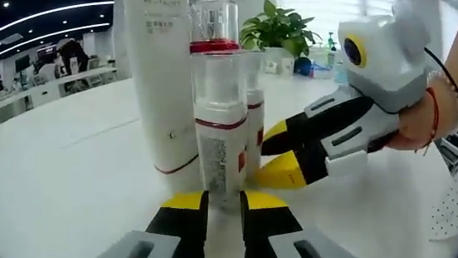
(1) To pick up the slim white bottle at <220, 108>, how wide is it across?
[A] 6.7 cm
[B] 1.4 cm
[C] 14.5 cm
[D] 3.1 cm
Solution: D
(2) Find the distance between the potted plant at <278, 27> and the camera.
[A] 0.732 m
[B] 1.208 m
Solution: A
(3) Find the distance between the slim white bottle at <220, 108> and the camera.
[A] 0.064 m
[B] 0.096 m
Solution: B
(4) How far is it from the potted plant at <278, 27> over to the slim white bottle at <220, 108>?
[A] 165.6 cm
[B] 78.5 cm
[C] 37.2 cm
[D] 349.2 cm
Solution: B
